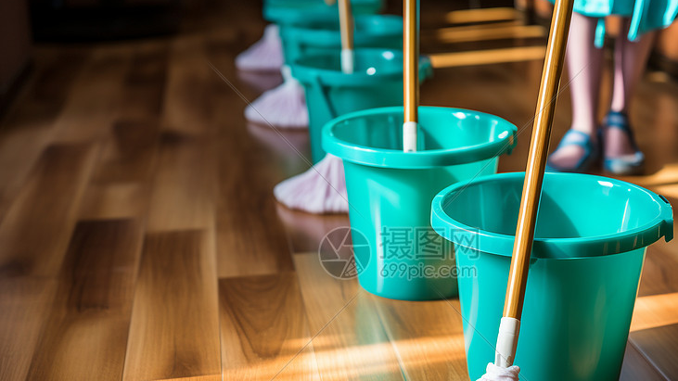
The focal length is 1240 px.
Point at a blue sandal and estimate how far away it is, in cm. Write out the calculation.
Location: (623, 160)
Edges: (616, 111), (629, 173)
Size in pixels = sqrt((629 - 616)^2 + (173 - 111)^2) = 63 px
Real size: about 13.3 cm
Distance = focal length * real size / size in pixels = 1240 * 13.3 / 63 = 261.8 cm
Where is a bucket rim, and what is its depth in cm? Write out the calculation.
Location: (556, 243)
Edges: (431, 221), (672, 226)
Size in pixels = sqrt((672 - 431)^2 + (226 - 221)^2) = 241 px
Real size: about 30.1 cm
Distance = focal length * real size / size in pixels = 1240 * 30.1 / 241 = 154.9 cm
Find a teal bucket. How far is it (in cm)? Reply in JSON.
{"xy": [556, 280], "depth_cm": 155.0}
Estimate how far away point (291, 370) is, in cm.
177.5
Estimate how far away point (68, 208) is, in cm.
245.9
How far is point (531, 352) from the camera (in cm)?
160.4
